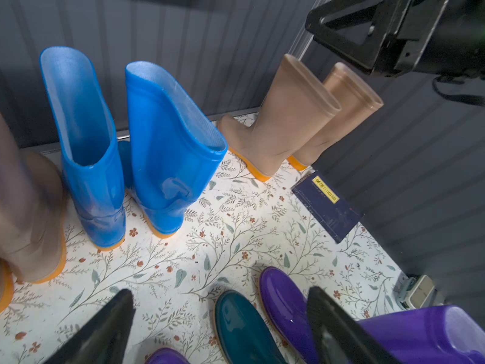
### Shove the beige boot @ (298, 108) away from the bright blue boot @ (80, 173): does it go left or right in this picture?
right

### Which way, leftward or rightward in the camera's view, must the beige boot @ (298, 108) be slid to knock into the bright blue boot @ (80, 173)?
leftward

